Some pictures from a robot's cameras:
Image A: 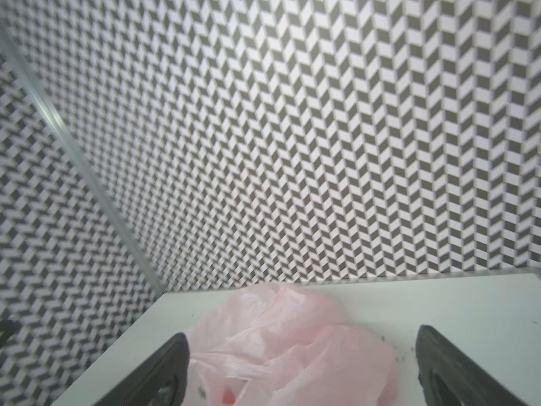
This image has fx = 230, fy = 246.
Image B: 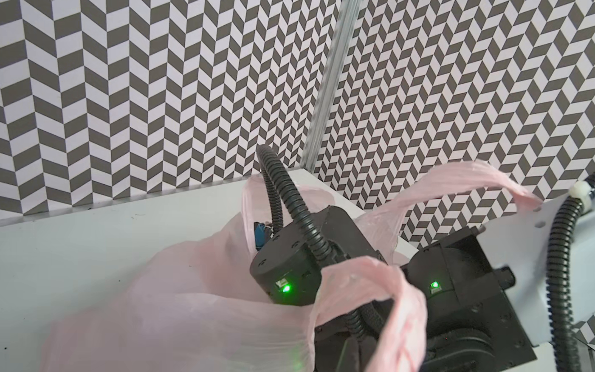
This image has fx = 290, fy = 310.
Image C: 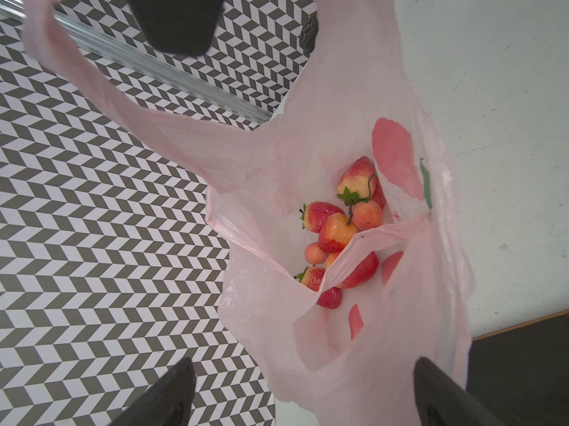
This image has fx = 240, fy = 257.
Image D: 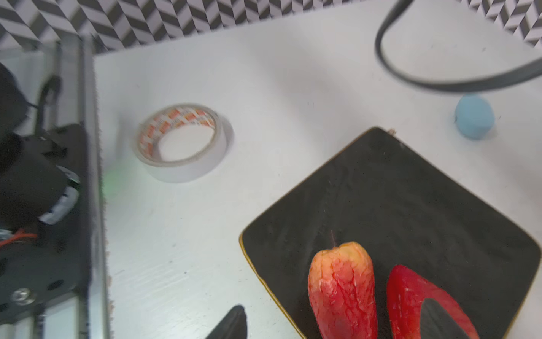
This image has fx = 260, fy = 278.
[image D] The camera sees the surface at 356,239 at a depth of 234 mm.
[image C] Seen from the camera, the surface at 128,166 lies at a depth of 508 mm.
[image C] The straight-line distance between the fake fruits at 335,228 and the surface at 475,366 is 184 mm.
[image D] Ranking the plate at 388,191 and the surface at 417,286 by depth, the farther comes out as the plate at 388,191.
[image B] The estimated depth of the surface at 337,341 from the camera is 176 mm.
